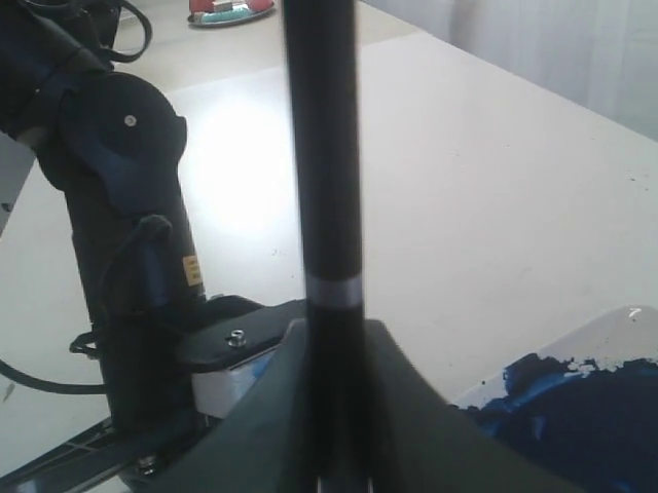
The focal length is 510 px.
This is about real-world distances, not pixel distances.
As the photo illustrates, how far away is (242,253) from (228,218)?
2.98 inches

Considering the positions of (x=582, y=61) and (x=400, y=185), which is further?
(x=582, y=61)

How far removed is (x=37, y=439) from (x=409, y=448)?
1.284 ft

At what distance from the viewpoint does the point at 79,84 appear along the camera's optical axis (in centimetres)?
25.6

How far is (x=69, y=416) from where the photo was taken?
1.248 ft

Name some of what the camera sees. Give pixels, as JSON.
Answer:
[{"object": "silvery band", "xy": [336, 291]}]

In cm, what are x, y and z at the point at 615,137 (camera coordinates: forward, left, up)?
(62.9, -35.3, 10.7)

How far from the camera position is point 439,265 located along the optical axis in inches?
18.54

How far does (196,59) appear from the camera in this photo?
3.904 ft

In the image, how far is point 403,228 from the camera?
0.528m

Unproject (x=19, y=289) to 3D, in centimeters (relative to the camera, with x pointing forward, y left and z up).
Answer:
(51.9, 31.3, -6.6)

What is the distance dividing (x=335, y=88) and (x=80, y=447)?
23.9 centimetres

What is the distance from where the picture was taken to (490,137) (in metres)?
0.672

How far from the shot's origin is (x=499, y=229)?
0.505 m

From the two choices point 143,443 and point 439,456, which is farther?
point 143,443

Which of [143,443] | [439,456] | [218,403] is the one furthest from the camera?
[143,443]

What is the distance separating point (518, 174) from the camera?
23.07 inches

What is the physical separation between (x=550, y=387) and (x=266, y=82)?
791mm
